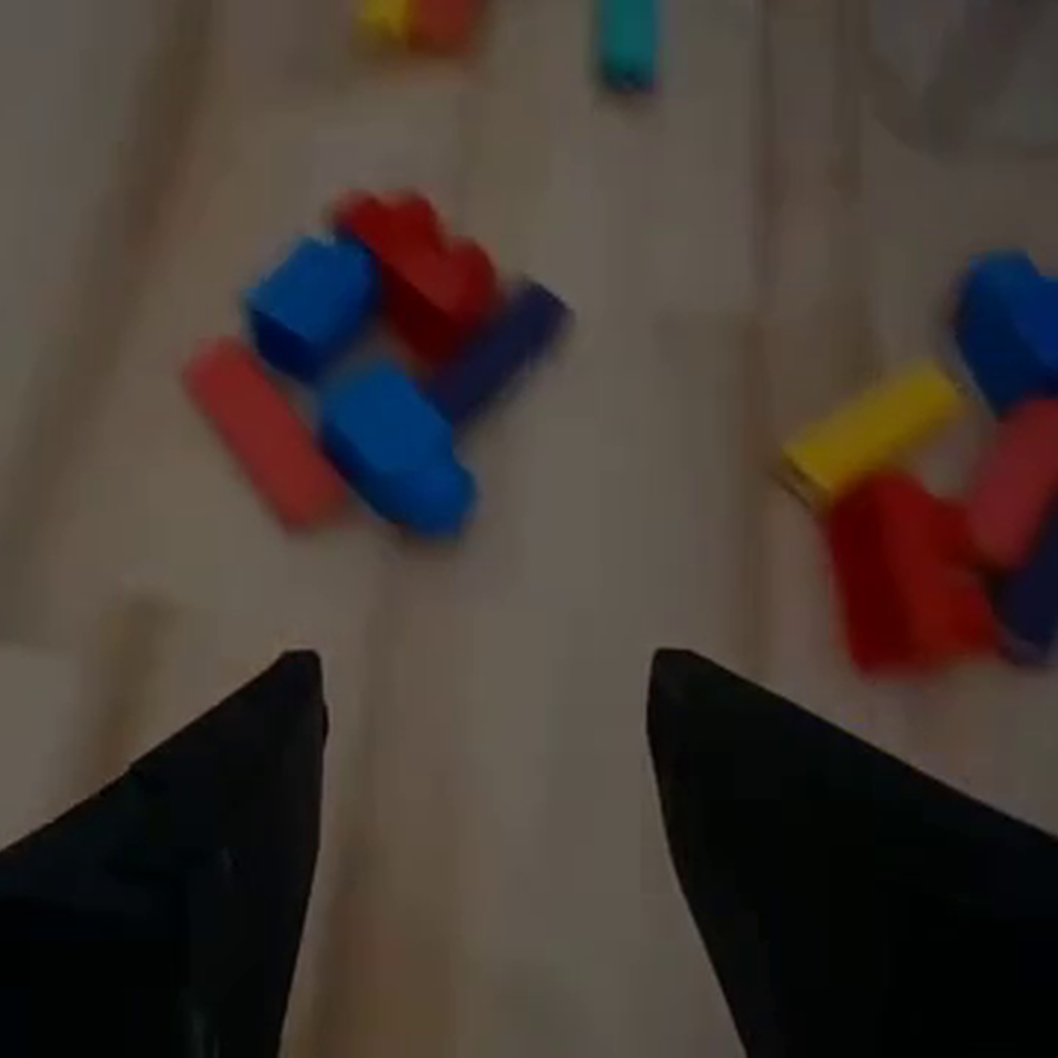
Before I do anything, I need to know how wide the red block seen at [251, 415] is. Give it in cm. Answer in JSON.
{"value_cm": 2.6}

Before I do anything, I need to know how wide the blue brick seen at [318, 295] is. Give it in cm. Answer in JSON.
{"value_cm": 3.7}

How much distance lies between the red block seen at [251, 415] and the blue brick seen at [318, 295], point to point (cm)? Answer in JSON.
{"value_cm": 5.0}

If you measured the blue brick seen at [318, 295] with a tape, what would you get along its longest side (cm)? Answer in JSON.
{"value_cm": 5.3}

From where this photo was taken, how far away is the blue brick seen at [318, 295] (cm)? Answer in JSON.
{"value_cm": 34.5}

